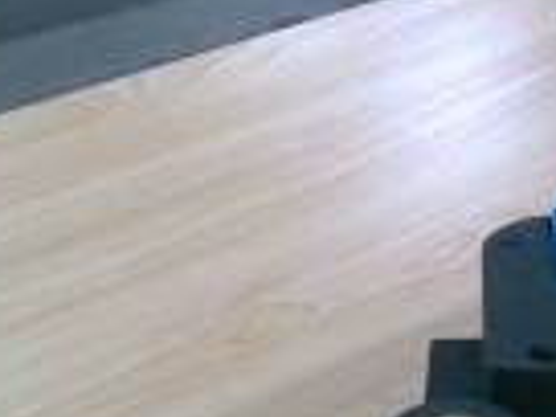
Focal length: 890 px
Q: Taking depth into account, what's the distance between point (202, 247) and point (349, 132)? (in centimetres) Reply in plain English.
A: The straight-line distance between point (202, 247) and point (349, 132) is 9.2 centimetres.
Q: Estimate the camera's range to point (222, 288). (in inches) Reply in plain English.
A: From the viewpoint of this photo, point (222, 288) is 13.8 inches away.
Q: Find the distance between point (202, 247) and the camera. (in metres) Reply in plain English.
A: Point (202, 247) appears at a camera distance of 0.370 metres.
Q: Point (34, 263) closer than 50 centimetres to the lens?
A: Yes.
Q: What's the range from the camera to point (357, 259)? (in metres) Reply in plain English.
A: From where the picture was taken, point (357, 259) is about 0.354 metres away.
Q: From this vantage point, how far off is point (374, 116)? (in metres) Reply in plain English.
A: Looking through the camera, point (374, 116) is about 0.424 metres away.
